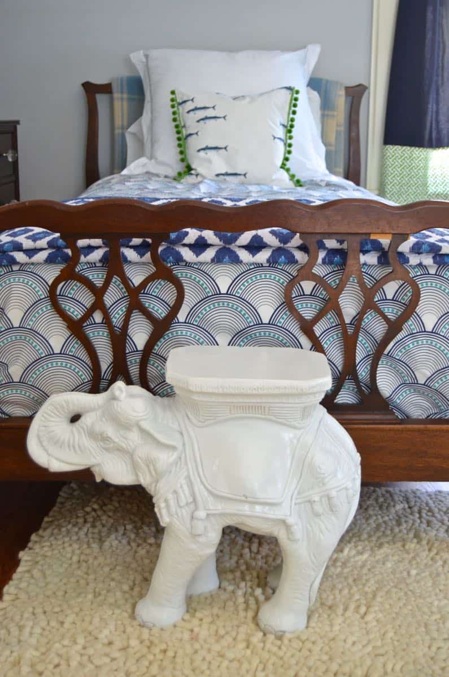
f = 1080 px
Along the camera's viewing axis, the carved wood footboard detail located at (367, 306) is 2.19 m out.
The real-world distance between pixel (235, 143) and the fish print pillow located at (235, 136) is approximately 0.02 m.
For pixel (339, 373) versus the wooden headboard, the deeper object is the wooden headboard.
From the viewpoint of this photo, the white pillow located at (138, 128) is 3.74 m away.
The fish print pillow located at (235, 136) is more remote from the camera than the white ceramic elephant statue located at (215, 484) by 1.29 m.
